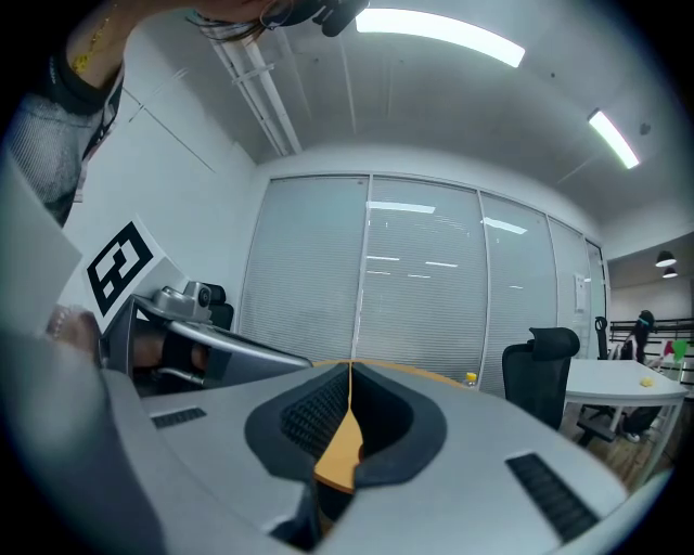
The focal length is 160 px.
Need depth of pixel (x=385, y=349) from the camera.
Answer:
1.18 m
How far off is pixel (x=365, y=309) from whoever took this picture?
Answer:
1.24 m
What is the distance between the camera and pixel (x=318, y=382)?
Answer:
0.08 m
